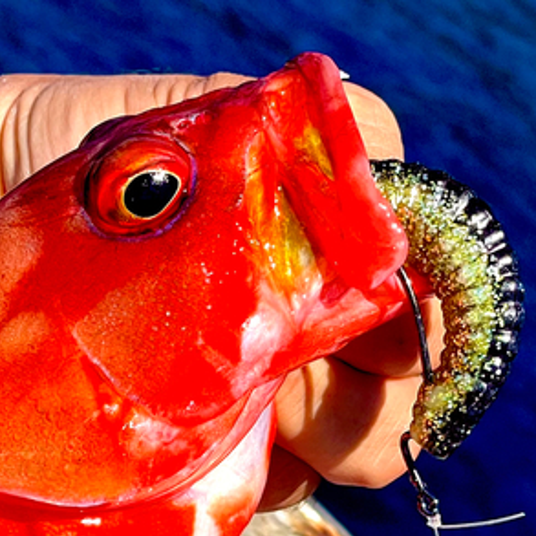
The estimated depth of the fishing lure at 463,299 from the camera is eleven inches.
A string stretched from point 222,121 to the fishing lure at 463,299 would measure two inches.
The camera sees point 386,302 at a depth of eleven inches.
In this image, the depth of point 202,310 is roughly eleven inches.
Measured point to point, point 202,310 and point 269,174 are one inch apart.
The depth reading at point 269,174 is eleven inches.
